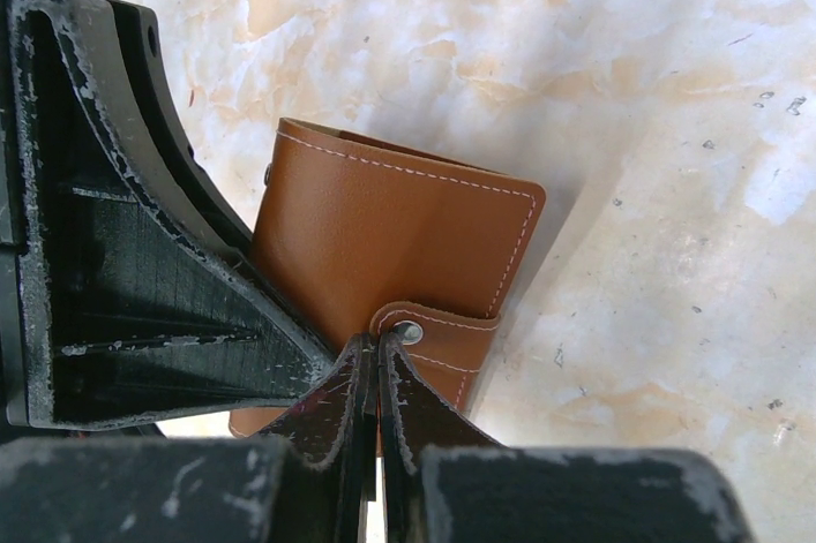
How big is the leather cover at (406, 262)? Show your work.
Actual span: about 7.5 cm
Opposite edges: (261, 208), (503, 299)
Span in pixels = sqrt((503 - 261)^2 + (299 - 208)^2) = 259 px
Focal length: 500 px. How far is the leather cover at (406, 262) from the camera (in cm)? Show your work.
Depth = focal length * actual span / span in pixels = 500 * 7.5 / 259 = 14.5 cm
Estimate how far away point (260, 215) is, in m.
0.145
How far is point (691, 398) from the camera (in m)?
0.135
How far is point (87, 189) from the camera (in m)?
0.107
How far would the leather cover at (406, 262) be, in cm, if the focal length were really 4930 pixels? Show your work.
Depth = focal length * actual span / span in pixels = 4930 * 7.5 / 259 = 142.8 cm
